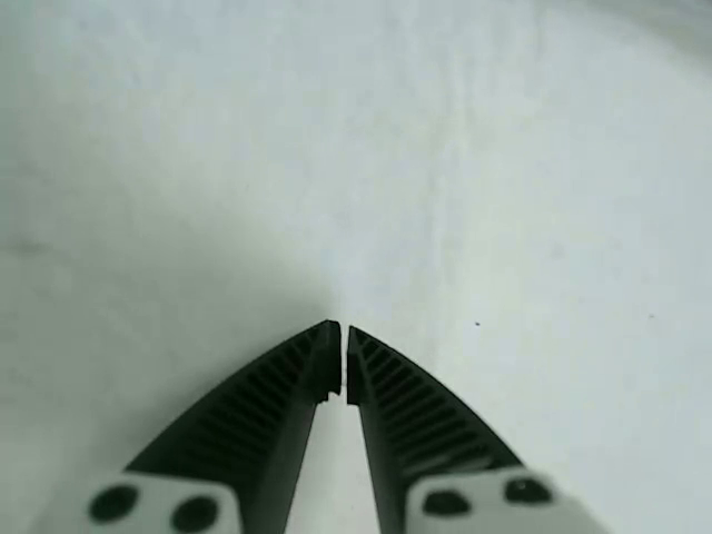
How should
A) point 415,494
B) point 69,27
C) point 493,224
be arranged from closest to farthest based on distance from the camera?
point 415,494 → point 69,27 → point 493,224

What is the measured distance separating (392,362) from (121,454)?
0.226 feet

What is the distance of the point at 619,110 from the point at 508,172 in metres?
0.038

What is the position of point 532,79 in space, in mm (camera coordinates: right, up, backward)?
(49, 48, -136)

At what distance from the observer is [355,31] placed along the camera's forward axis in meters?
0.125

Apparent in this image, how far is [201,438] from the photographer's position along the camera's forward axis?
0.089 m

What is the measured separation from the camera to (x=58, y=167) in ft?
0.374

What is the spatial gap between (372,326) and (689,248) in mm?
99

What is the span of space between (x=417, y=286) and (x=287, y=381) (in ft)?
0.149

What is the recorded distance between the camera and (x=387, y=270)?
0.431 ft

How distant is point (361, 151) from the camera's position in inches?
5.02

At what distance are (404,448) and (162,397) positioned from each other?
6.5 cm

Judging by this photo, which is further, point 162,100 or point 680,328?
point 680,328

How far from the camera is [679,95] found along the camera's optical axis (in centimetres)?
14.6

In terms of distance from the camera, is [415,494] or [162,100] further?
[162,100]

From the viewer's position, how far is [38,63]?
11.2 centimetres

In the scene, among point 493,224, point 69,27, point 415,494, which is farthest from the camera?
point 493,224

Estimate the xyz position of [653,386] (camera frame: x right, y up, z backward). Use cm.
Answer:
(9.1, -3.8, -15.1)

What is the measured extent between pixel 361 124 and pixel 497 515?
3.59 inches

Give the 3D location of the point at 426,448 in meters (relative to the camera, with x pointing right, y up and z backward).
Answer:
(0.013, -0.033, -0.087)

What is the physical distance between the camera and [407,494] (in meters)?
0.076

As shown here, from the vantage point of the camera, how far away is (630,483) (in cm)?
15.2

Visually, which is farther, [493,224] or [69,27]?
[493,224]
